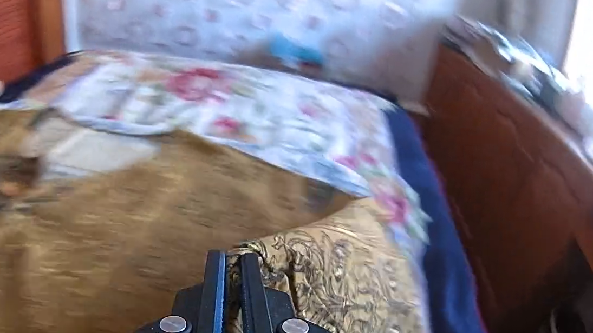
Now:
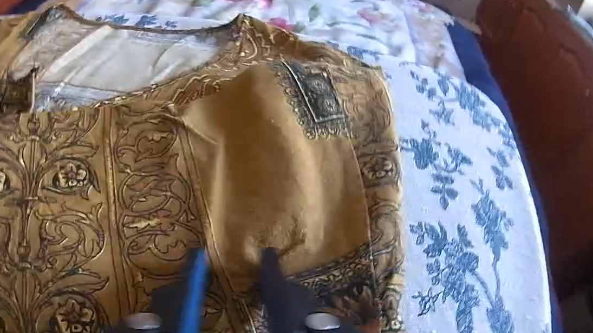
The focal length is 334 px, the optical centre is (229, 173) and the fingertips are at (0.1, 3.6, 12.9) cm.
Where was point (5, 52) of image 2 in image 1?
[15, 136]
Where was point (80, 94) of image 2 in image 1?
[72, 172]
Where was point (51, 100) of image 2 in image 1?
[53, 174]
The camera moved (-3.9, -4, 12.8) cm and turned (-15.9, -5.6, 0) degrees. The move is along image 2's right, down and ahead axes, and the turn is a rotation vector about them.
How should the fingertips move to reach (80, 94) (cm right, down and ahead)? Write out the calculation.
Same point in image 1: (72, 172)
Lens distortion: too large to triangulate
Depth ≈ 19.4 cm
Right of the camera ≈ -9.5 cm
Down from the camera ≈ -5.0 cm
Offset = (right, down, depth) − fingertips = (-9.5, -5.0, 19.4) − (0.1, 3.6, 12.9) = (-9.6, -8.6, 6.5) cm
Between the fingers? no
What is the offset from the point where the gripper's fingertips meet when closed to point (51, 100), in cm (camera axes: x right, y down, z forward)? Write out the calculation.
Same point in image 1: (53, 174)
Lens distortion: too large to triangulate
Depth ≈ 19.1 cm
Right of the camera ≈ -11.6 cm
Down from the camera ≈ -4.7 cm
Offset = (right, down, depth) − fingertips = (-11.6, -4.7, 19.1) − (0.1, 3.6, 12.9) = (-11.7, -8.3, 6.2) cm
Between the fingers? no
